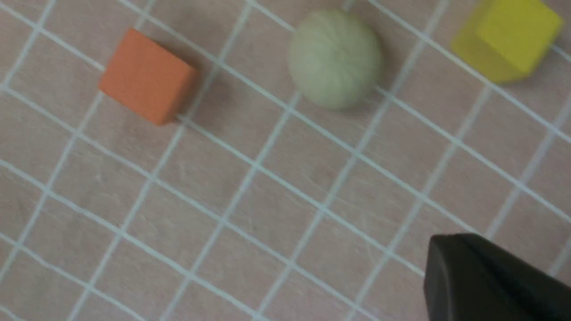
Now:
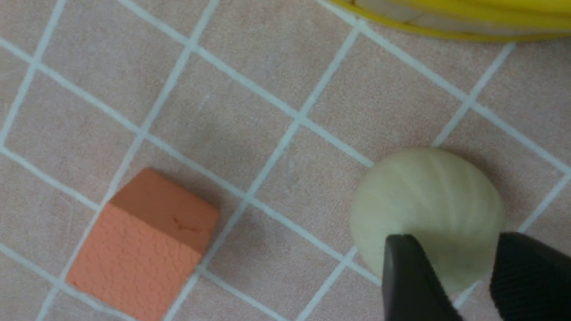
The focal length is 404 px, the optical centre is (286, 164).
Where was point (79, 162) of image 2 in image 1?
[97, 38]
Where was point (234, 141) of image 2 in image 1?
[209, 20]
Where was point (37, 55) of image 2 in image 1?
out of view
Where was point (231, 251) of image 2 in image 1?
[207, 103]
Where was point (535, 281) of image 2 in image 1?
on the gripper
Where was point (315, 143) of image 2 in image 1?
[264, 21]
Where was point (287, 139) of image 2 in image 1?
[245, 18]
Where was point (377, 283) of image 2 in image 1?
[310, 124]
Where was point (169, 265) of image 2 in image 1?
[166, 83]
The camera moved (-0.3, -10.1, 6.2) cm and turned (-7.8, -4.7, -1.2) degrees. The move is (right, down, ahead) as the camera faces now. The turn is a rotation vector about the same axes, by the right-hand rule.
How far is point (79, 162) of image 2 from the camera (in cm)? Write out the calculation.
Match in image 1: (97, 38)
Lens distortion: small
Corrected for the turn = (97, 38) rotated by (7.8, 4.7, 1.2) degrees = (130, -24)
Shift in y = -24 - 162 = -186 px
Pixels from centre = -24 - 164 = -188 px
Depth = (focal length × move down - pixels from centre × move ahead) / shift = (404 × (-10.1) - (-188) × 6.2) / (-186) = (-4080.4 - (-1165.6)) / (-186) = -2914.8 / (-186) = 15.7 cm
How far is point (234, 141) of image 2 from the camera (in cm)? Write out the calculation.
Match in image 1: (209, 20)
Lens distortion: small
Corrected for the turn = (209, 20) rotated by (7.8, 4.7, 1.2) degrees = (243, -45)
Shift in y = -45 - 141 = -186 px
Pixels from centre = -45 - 164 = -209 px
Depth = (focal length × move down - pixels from centre × move ahead) / shift = (404 × (-10.1) - (-209) × 6.2) / (-186) = (-4080.4 - (-1295.8)) / (-186) = -2784.6 / (-186) = 15.0 cm
